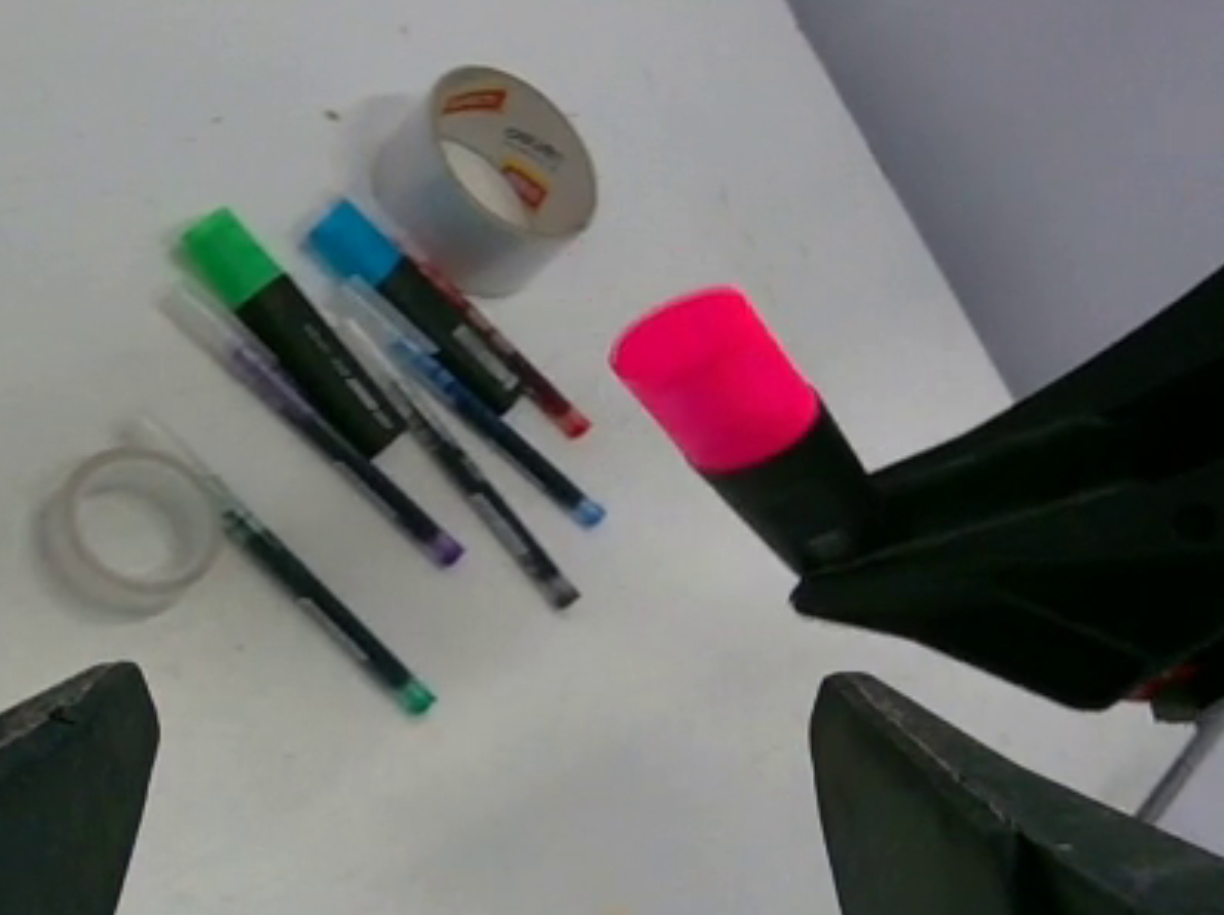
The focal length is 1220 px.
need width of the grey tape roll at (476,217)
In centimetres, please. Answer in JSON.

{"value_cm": 7.7}

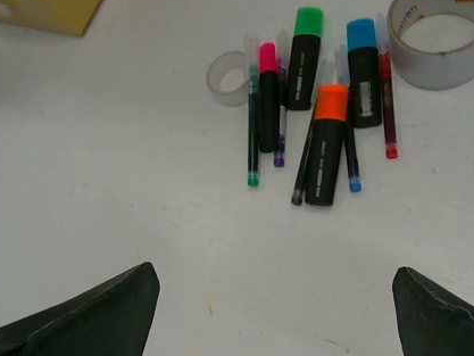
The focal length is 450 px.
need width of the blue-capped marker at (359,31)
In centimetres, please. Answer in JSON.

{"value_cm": 2.5}

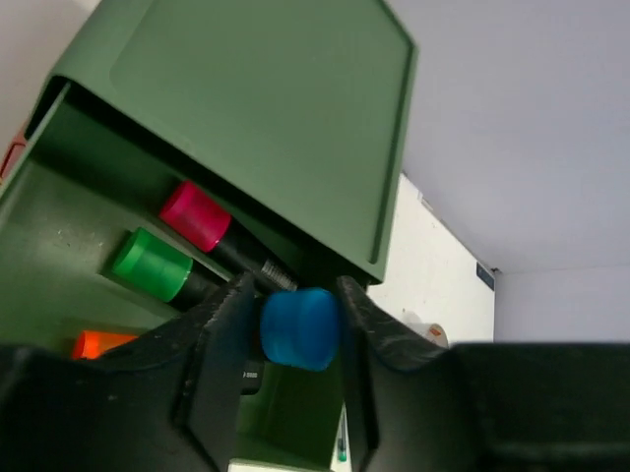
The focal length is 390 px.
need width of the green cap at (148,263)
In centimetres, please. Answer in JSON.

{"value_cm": 3.3}

